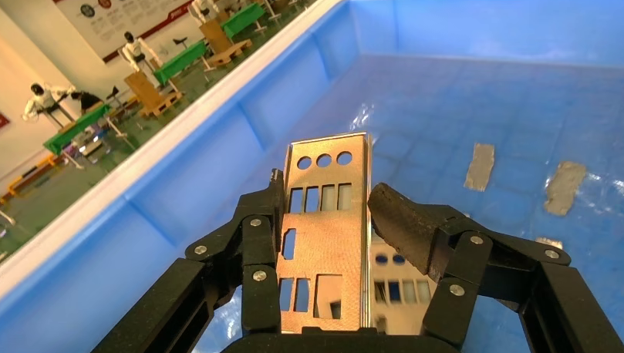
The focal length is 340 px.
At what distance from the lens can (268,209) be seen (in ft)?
0.433

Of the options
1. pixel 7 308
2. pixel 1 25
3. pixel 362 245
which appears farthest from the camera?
pixel 1 25

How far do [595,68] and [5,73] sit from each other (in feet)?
18.449

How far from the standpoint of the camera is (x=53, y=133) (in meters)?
4.631

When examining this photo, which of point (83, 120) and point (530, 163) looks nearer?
point (530, 163)

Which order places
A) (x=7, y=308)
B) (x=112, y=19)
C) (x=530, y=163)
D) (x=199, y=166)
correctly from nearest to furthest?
(x=7, y=308) < (x=530, y=163) < (x=199, y=166) < (x=112, y=19)

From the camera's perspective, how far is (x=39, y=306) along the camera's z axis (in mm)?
215

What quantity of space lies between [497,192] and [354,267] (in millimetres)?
148

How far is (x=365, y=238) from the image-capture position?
0.150 meters

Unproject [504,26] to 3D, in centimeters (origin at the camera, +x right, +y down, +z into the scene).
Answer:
(18.1, -14.1, 31.5)

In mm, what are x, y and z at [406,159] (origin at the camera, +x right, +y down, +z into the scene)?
(79, -14, 282)

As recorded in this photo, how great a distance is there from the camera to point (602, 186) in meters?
0.214

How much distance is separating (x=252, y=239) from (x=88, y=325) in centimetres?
21.4

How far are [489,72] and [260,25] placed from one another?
5810 millimetres

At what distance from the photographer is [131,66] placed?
16.444 ft

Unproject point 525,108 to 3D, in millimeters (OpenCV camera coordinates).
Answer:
(179, -57, 282)

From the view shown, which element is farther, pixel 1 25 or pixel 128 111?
pixel 128 111

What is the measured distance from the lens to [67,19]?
439.8 centimetres

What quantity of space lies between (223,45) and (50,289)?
18.184 feet

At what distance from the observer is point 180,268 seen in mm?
98

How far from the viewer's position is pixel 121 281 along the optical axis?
0.833 feet

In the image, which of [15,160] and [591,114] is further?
[15,160]

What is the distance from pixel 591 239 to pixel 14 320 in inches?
13.90
